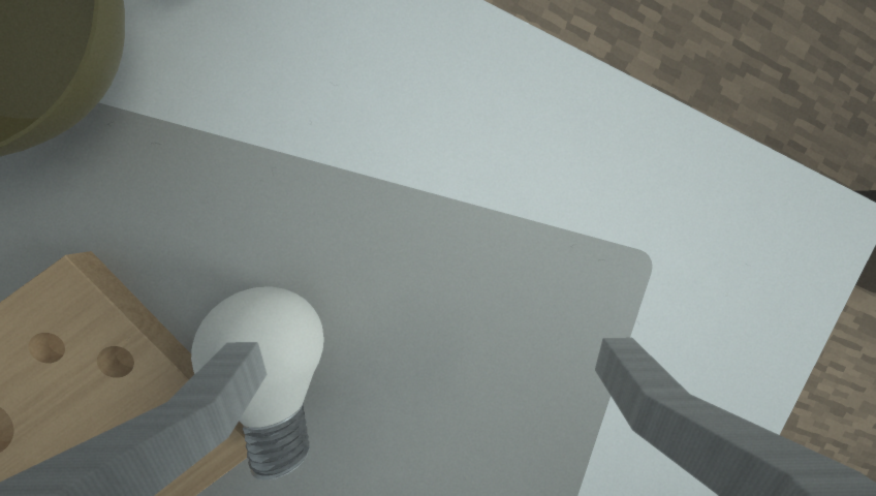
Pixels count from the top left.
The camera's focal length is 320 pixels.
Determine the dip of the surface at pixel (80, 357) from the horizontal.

Approximately 0°.

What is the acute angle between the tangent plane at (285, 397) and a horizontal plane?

Approximately 47°.

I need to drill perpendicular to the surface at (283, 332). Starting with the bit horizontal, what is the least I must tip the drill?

Approximately 42°.

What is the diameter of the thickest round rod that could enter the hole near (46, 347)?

Approximately 0.6 in.

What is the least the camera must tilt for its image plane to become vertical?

Approximately 80°.

